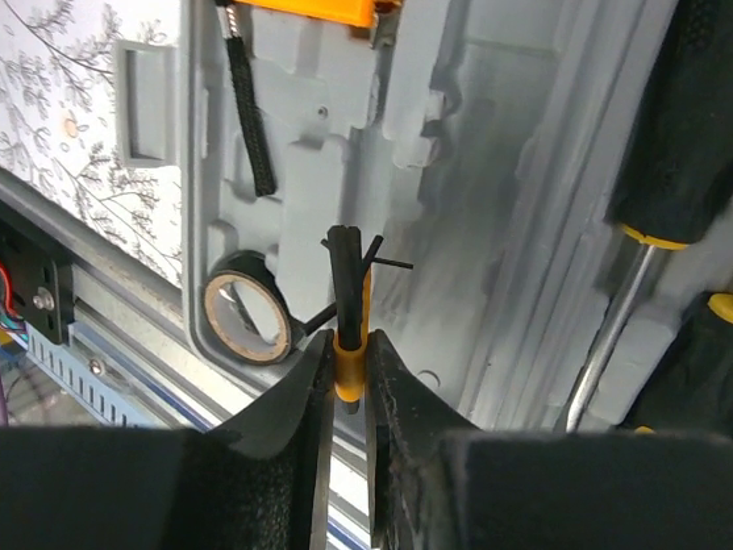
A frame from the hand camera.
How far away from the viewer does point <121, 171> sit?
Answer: approximately 9.4 inches
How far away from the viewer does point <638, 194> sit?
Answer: approximately 4.4 inches
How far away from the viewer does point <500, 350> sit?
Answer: approximately 5.7 inches
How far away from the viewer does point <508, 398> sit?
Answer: approximately 6.0 inches
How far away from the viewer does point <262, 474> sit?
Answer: approximately 1.6 inches
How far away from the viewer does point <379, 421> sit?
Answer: approximately 3.2 inches
